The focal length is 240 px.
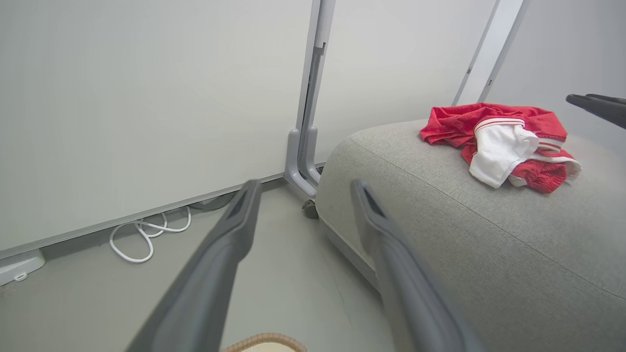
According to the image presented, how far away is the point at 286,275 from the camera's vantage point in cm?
59.5

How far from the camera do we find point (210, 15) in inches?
18.95

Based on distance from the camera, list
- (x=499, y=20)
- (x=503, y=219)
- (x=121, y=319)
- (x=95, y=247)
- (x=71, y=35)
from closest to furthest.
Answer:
(x=503, y=219) → (x=71, y=35) → (x=121, y=319) → (x=95, y=247) → (x=499, y=20)

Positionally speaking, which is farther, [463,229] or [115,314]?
[115,314]

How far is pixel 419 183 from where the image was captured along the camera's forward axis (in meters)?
0.411

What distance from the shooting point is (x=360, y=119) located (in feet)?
3.177

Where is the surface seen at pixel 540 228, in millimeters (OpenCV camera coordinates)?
(311, 82, 313)

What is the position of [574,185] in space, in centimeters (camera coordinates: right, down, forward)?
(47.6, 3.0, 40.9)

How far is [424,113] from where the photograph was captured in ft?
4.230

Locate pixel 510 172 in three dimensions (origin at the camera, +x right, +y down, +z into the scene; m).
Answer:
(0.297, 0.007, 0.350)

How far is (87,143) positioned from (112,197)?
0.462ft

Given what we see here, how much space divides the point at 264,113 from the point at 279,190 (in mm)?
313

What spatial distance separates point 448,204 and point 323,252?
0.398 m

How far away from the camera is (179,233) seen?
25.70 inches

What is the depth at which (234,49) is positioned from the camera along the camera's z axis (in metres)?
0.544

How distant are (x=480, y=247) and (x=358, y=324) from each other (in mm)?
326

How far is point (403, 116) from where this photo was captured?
1165 mm

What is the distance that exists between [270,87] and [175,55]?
0.788 feet

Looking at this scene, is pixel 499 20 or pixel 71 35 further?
pixel 499 20

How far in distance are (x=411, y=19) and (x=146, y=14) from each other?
2.733 ft

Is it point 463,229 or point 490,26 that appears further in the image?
point 490,26

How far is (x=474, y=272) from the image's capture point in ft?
1.100

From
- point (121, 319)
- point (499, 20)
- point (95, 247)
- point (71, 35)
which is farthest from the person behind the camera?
point (499, 20)
